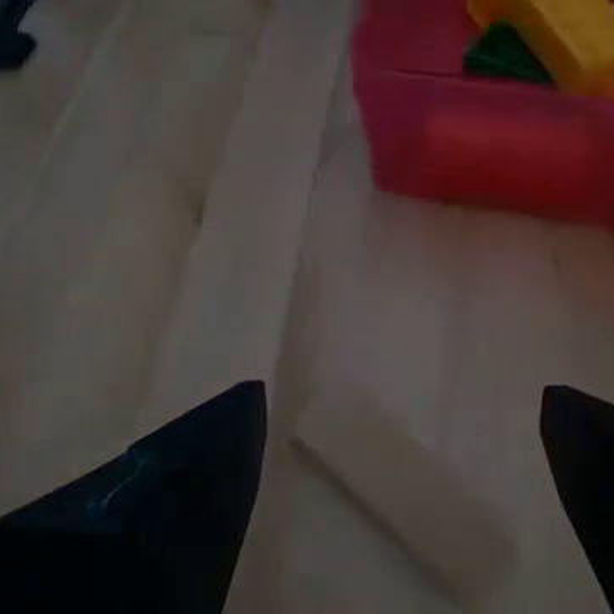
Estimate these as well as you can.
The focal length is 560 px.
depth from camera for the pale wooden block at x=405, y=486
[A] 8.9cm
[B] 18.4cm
B
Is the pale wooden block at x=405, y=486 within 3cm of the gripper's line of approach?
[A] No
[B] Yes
A
